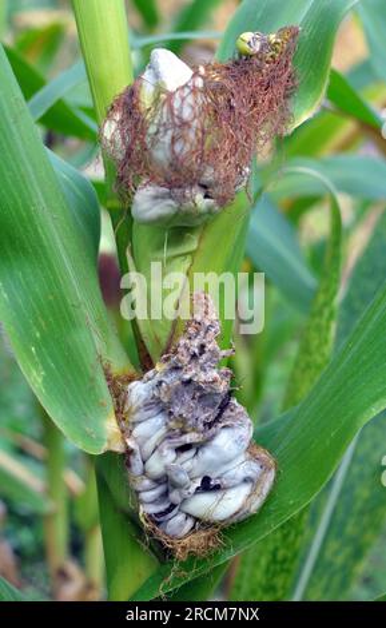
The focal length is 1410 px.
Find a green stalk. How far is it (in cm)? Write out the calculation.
Pixel: (58, 501)
Endpoints: (42, 410), (55, 592)
Apparent size = sqrt((55 - 42)^2 + (592 - 410)^2) = 182 px
Physical size: about 15.8 cm
Depth = focal length * physical size / apparent size = 1410 * 15.8 / 182 = 122.4 cm
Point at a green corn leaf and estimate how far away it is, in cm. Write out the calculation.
Pixel: (303, 376)
Endpoints: (263, 596), (327, 183)
Apparent size = sqrt((327 - 263)^2 + (596 - 183)^2) = 418 px
Physical size: about 26.8 cm
Depth = focal length * physical size / apparent size = 1410 * 26.8 / 418 = 90.4 cm
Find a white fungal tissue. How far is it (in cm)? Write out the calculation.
Pixel: (193, 437)
Endpoints: (195, 295), (201, 525)
Apparent size = sqrt((201 - 195)^2 + (525 - 295)^2) = 230 px
Physical size: about 10.4 cm
Depth = focal length * physical size / apparent size = 1410 * 10.4 / 230 = 63.8 cm
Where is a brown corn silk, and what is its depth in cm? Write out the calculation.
Pixel: (207, 122)
Endpoints: (118, 174), (294, 71)
Apparent size = sqrt((294 - 118)^2 + (174 - 71)^2) = 204 px
Physical size: about 9.0 cm
Depth = focal length * physical size / apparent size = 1410 * 9.0 / 204 = 62.2 cm
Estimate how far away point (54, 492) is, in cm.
119.8
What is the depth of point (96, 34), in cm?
65.5
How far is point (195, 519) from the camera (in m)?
0.648
